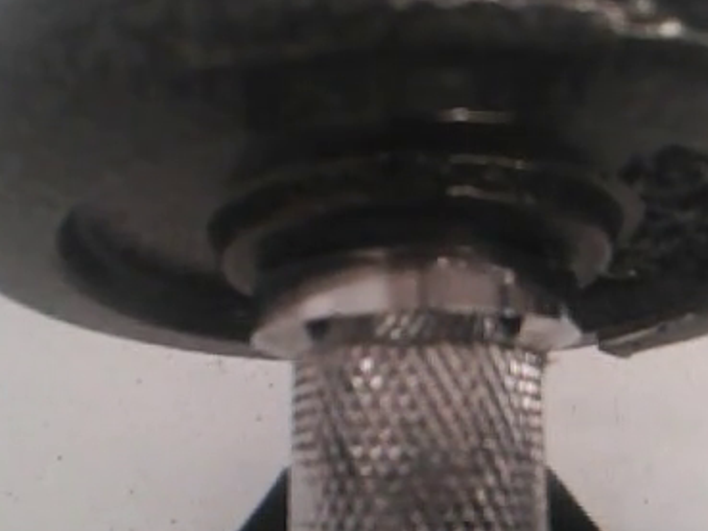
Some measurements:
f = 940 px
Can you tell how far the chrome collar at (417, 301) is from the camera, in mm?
82 mm
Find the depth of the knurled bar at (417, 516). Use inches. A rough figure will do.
3 in
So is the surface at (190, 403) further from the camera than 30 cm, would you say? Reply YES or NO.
NO
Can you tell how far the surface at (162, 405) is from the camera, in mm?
183 mm
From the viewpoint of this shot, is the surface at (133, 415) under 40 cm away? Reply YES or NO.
YES
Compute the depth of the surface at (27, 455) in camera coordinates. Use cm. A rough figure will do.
18 cm
